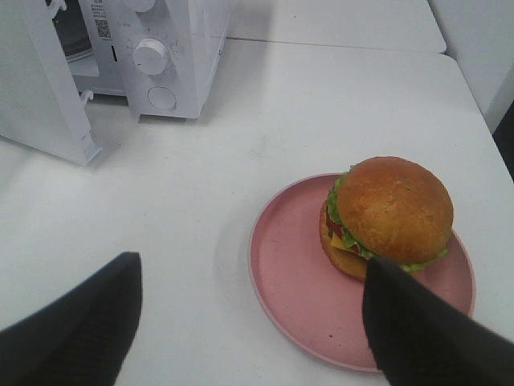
Q1. How far do I need to slide sideways to line up with the pink plate at <311, 301>? No need to be exact. Spell it out.
A1. Right by five centimetres.

Q2. Would the tool's pointing direction hit within 5 centimetres of the larger white dial at <150, 55>? Reply YES or NO.
A2. NO.

Q3. How far in front of the tool tip does the pink plate at <311, 301> sit along the gripper's pointing direction, ignoring sideways offset? No need to be exact. Spell it out.
A3. Twenty centimetres.

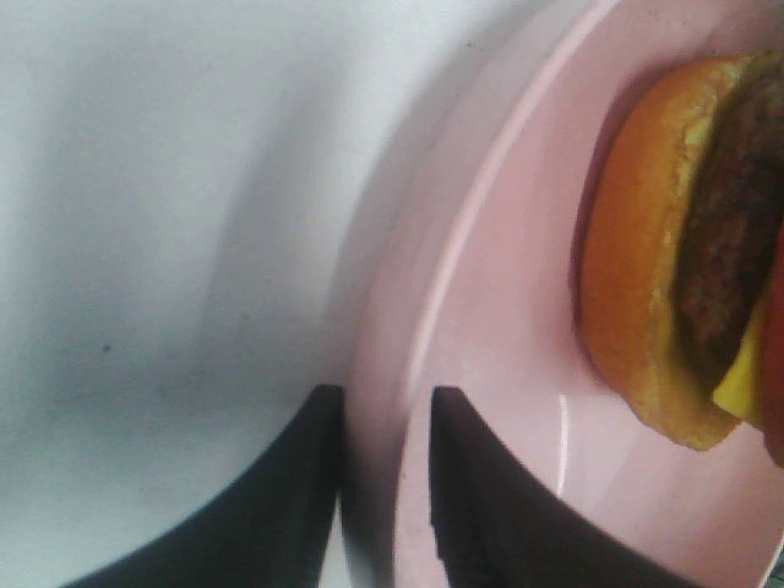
Q4. How far do I need to slide sideways to line up with the pink plate at <469, 311>? No need to be exact. Spell it out.
A4. Right by two centimetres.

